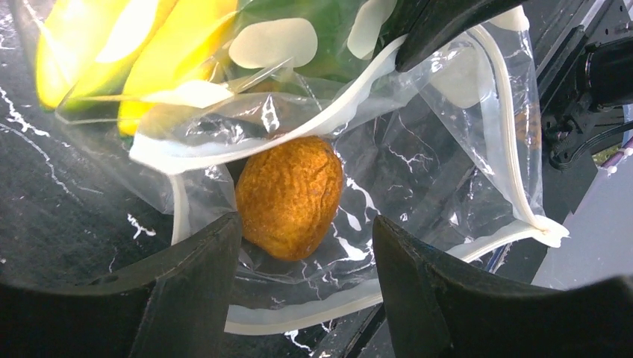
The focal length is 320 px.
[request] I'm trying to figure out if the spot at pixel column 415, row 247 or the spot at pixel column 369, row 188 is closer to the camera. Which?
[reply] The spot at pixel column 415, row 247
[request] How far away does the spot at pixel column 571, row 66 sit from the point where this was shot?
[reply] ~12.4 inches
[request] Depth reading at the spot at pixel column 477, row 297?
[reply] ~2.2 inches
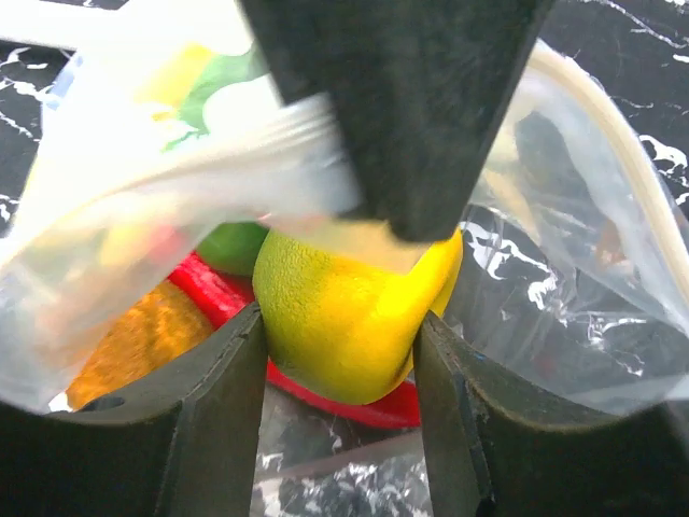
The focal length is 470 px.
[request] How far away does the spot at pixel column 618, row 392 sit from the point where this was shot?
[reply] ~7.6 inches
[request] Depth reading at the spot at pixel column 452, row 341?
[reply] ~4.4 inches
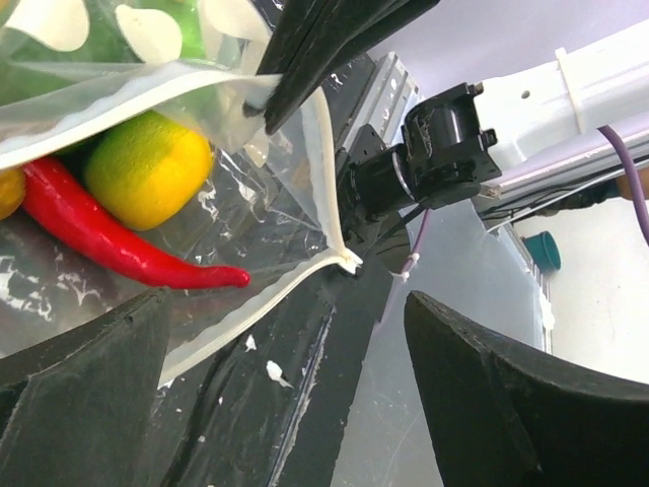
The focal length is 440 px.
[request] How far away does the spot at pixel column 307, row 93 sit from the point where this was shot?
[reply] ~5.7 inches
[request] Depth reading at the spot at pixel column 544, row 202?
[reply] ~28.0 inches
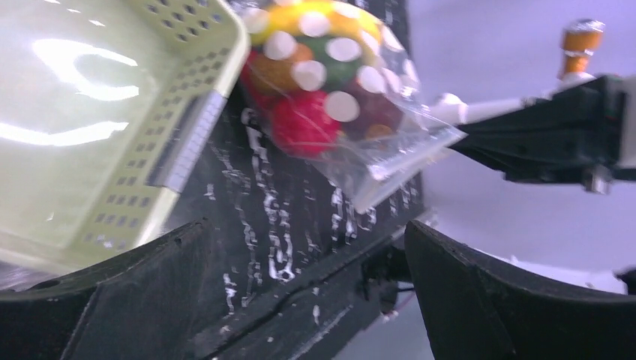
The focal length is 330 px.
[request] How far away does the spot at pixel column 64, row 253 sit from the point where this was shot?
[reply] ~8.4 inches
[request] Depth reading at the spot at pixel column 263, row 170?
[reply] ~15.0 inches
